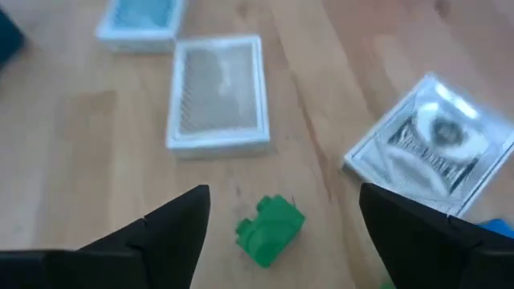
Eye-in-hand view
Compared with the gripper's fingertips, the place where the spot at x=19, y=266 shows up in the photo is lower.
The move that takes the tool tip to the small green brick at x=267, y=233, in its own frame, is 0.6 centimeters to the left, 2.8 centimeters down and 0.9 centimeters forward.
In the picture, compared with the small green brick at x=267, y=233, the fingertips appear higher.
